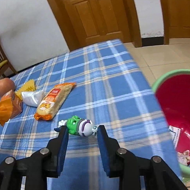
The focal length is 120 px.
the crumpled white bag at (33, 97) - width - 1.4 in
